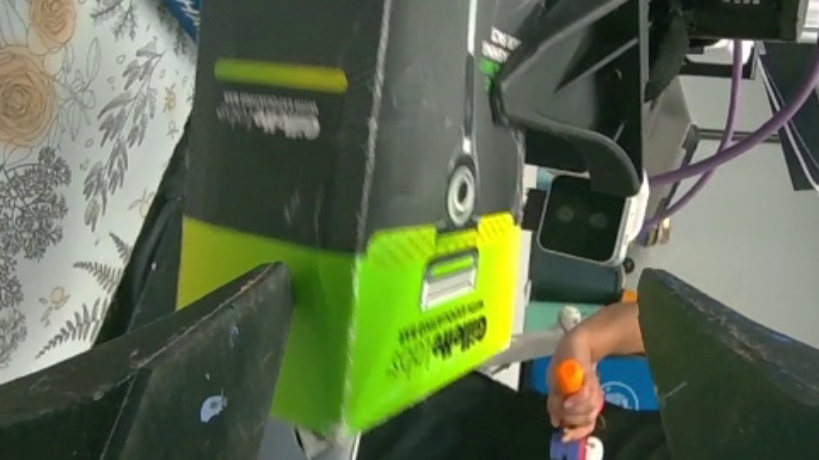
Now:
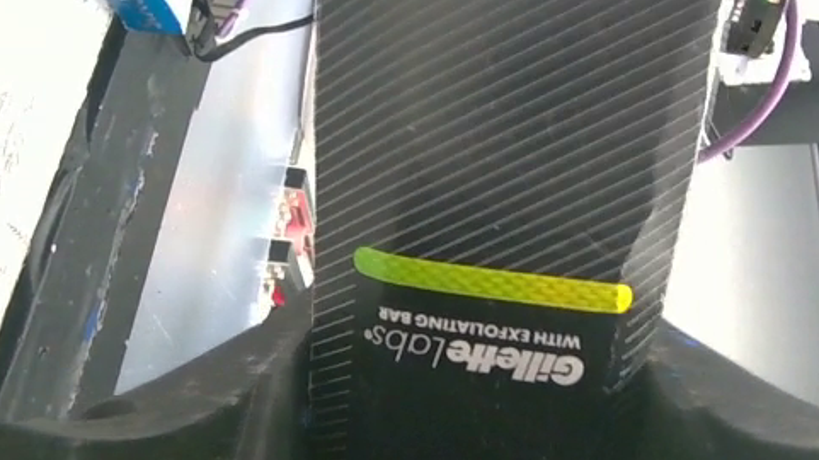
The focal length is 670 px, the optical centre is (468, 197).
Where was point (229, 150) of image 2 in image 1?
hidden
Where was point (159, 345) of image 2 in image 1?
hidden
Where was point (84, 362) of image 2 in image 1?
hidden
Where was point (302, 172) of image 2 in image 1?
hidden
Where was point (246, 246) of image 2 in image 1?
hidden
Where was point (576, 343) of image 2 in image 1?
moved
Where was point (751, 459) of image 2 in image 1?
on the gripper
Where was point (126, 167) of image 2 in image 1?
hidden
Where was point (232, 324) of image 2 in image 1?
hidden
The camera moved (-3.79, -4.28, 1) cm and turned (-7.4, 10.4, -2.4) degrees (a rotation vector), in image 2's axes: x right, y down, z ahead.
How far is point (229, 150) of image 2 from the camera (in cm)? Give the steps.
Match in image 1: hidden, so can't triangulate
Depth by eye ≈ 60.9 cm
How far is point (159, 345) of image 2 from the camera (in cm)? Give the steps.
Match in image 1: hidden, so can't triangulate
Depth by eye ≈ 49.2 cm
